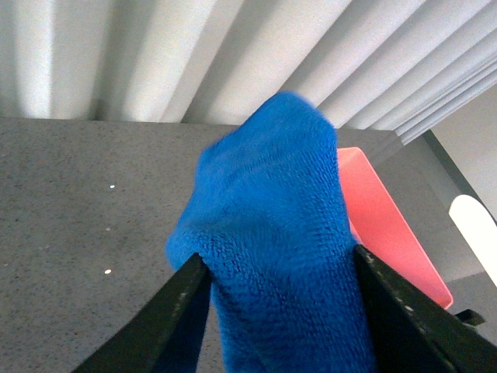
Q: How far is the fingertip position from the towel seen at column 272, row 234 (inches)?
A: 0.3 inches.
